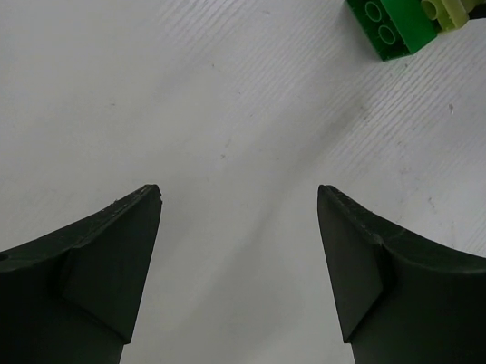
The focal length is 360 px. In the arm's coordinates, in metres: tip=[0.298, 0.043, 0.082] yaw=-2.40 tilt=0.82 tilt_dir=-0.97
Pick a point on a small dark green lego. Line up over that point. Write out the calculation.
Small dark green lego: pixel (385, 6)
Where the gripper would land: (224, 171)
Gap right in the picture ≈ 0.089 m
Gap up in the picture ≈ 0.092 m
Picture right, in the arm's axes = (cos(yaw), sin(yaw)) = (cos(-2.40), sin(-2.40)) = (-0.737, -0.675)
Picture up, in the arm's axes = (-sin(yaw), cos(yaw)) = (0.675, -0.737)
Move = gap right * picture right + gap up * picture up = 0.089 * (-0.737, -0.675) + 0.092 * (0.675, -0.737) = (-0.003, -0.128) m
Goal = tip + move = (0.298, 0.043) + (-0.003, -0.128) = (0.295, -0.085) m
Length of the move = sqrt((-0.003)^2 + (-0.128)^2) = 0.128 m
Lined up before the move (within 0.02 m)? 0.128 >= 0.02, so no
